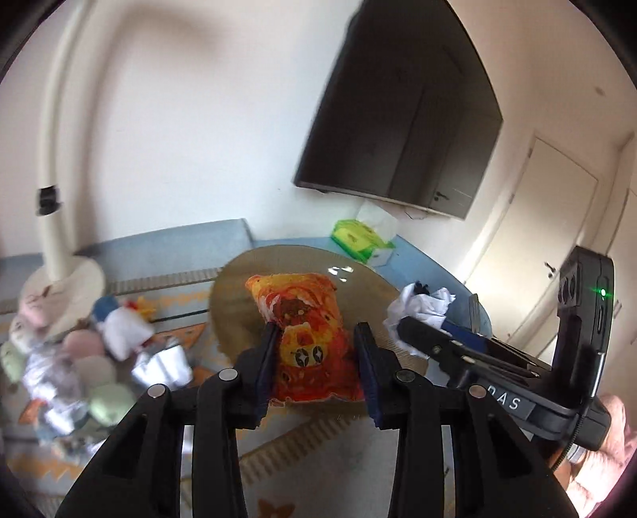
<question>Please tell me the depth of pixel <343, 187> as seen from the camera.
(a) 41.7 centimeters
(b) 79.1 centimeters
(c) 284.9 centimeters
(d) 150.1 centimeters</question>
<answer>a</answer>
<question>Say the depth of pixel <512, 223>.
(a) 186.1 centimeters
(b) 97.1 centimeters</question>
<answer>a</answer>
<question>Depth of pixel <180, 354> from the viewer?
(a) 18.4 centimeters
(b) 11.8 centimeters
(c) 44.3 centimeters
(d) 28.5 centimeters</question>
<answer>a</answer>
